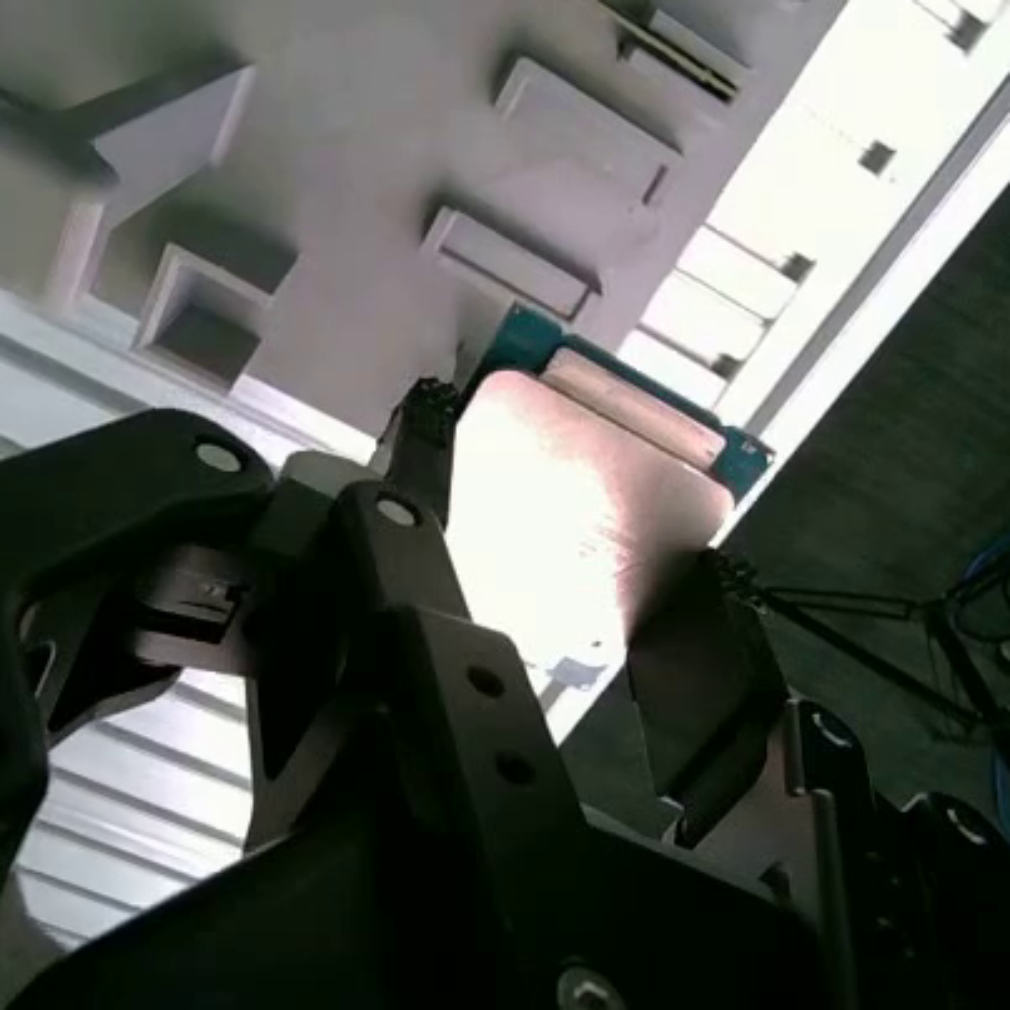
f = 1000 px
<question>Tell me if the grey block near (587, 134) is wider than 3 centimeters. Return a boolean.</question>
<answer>False</answer>
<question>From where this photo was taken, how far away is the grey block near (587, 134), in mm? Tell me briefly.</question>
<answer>The camera sees the grey block near (587, 134) at a depth of 292 millimeters.</answer>
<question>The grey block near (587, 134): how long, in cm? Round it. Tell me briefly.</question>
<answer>End to end, the grey block near (587, 134) spans about 5 centimeters.</answer>
